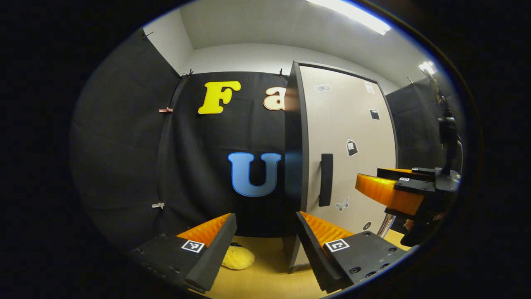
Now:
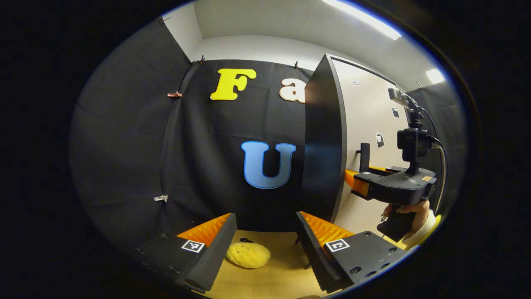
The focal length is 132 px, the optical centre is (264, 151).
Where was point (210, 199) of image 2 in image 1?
[203, 206]
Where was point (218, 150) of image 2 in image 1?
[207, 161]
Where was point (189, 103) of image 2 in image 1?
[179, 118]
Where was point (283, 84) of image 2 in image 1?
[267, 94]
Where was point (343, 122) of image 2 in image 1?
[305, 132]
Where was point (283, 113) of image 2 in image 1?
[267, 123]
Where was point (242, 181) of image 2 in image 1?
[230, 190]
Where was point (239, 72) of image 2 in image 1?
[224, 84]
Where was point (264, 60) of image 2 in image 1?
[248, 70]
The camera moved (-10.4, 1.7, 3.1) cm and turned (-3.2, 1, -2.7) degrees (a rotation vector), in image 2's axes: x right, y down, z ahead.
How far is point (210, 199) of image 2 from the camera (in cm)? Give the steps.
In image 1: (203, 206)
Lens distortion: too large to triangulate
Estimated depth ≈ 71.6 cm
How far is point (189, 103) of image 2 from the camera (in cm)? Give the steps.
In image 1: (179, 118)
Lens distortion: too large to triangulate
Estimated depth ≈ 70.3 cm
